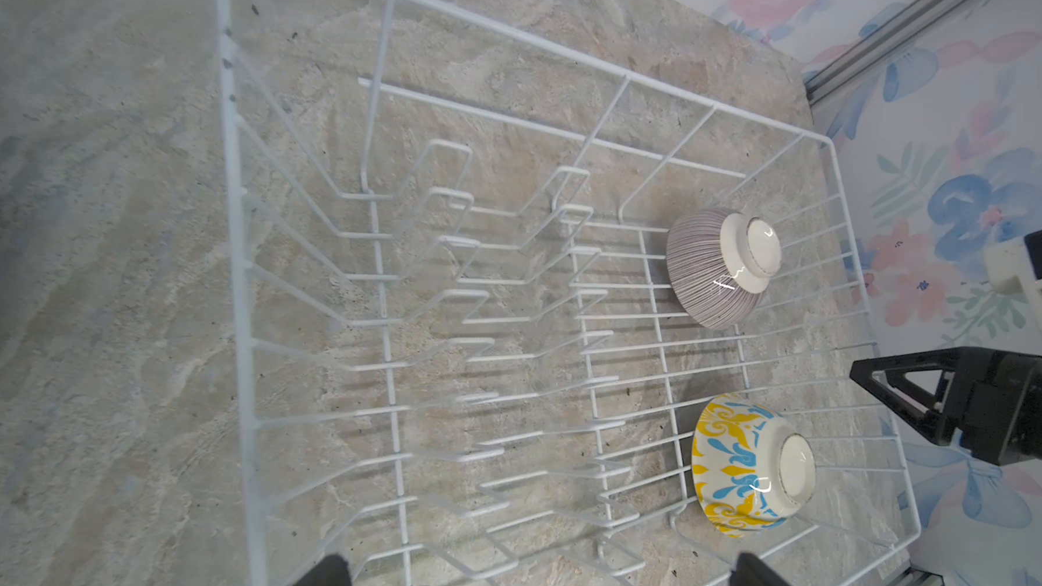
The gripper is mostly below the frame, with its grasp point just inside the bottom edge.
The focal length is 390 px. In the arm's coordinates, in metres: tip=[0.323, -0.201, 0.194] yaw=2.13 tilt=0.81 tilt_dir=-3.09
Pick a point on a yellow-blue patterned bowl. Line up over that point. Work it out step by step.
Yellow-blue patterned bowl: pixel (754, 459)
Spot straight below the gripper: (413, 499)
Error right in the image ≈ 0.254 m
Error up in the image ≈ 0.017 m
Image right, in the arm's axes = (cos(yaw), sin(yaw)) = (cos(2.13), sin(2.13)) = (-0.531, 0.848)
Image up, in the arm's axes = (-sin(yaw), cos(yaw)) = (-0.848, -0.531)
Move = error right × image right + error up × image up = 0.254 × (-0.531, 0.848) + 0.017 × (-0.848, -0.531) = (-0.149, 0.206) m
Target = tip + move = (0.323, -0.201) + (-0.149, 0.206) = (0.174, 0.005) m
Length of the move = √((-0.149)² + 0.206²) = 0.254 m
Already lined up (within 0.02 m)? 0.254 ≥ 0.02, so no
